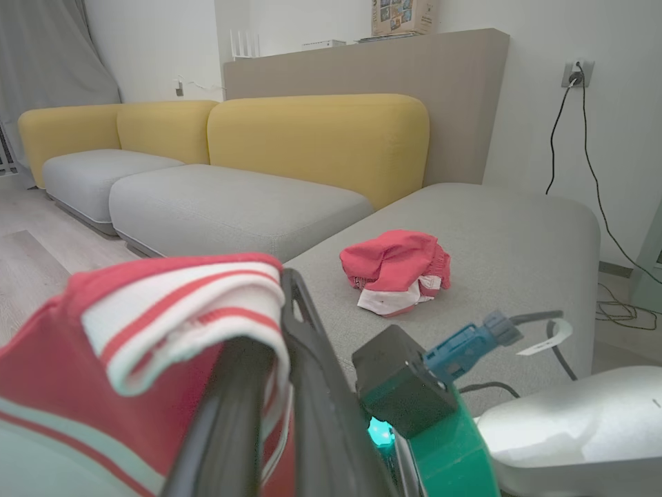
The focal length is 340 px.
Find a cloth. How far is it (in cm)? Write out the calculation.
Position in the image: (396, 264)
Endpoints: (357, 287), (446, 252)
Size in the image = √((446 - 357)² + (287 - 252)²) = 96 px
Actual size ≈ 14.8 cm
Depth = focal length × actual size / size in the image = 340 × 14.8 / 96 = 52.4 cm
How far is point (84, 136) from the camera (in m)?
2.49
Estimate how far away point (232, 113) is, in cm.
176.6
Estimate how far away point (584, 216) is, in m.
0.94
